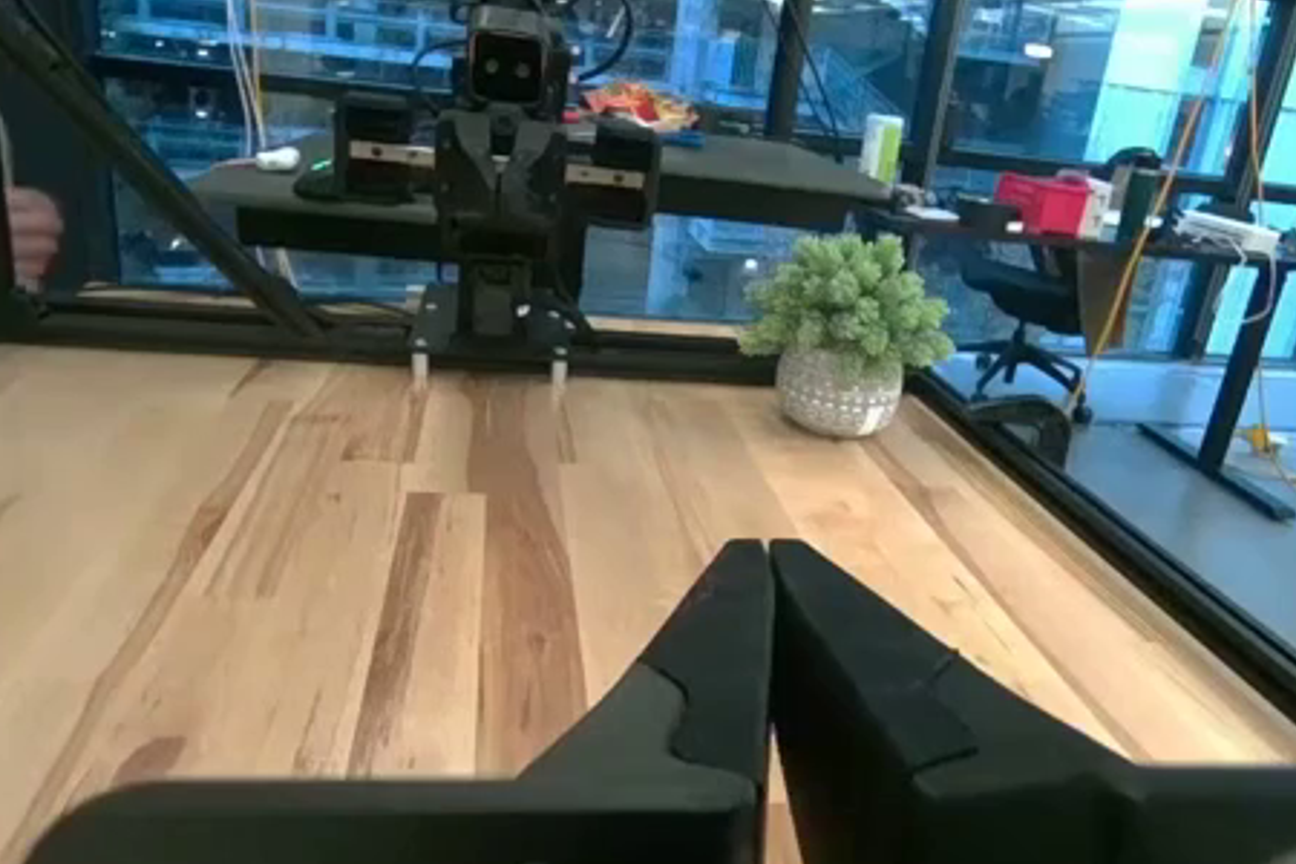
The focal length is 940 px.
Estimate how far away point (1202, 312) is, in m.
3.95
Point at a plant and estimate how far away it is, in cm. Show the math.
Location: (839, 300)
Edge pixels: (750, 297), (945, 310)
Size in the image = √((945 - 750)² + (310 - 297)²) = 195 px
Physical size ≈ 13.8 cm
Distance = focal length · physical size / size in the image = 940 · 13.8 / 195 = 66.5 cm
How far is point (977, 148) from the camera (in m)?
3.69
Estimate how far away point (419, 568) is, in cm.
45.2
